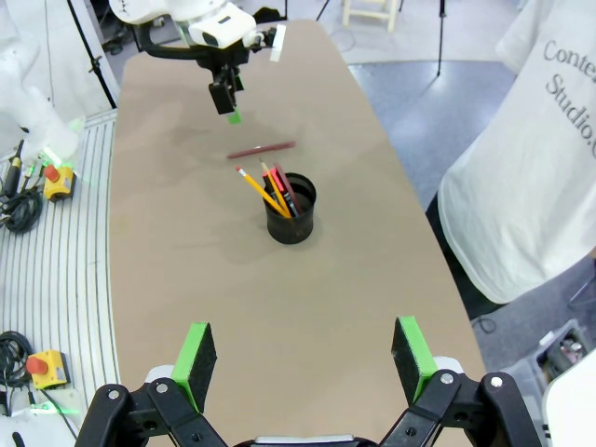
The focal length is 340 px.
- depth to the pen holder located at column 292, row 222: 51.5 cm
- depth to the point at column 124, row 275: 55.7 cm
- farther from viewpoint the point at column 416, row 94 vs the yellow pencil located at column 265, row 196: the point at column 416, row 94
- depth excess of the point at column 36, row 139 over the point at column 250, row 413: 25.5 cm
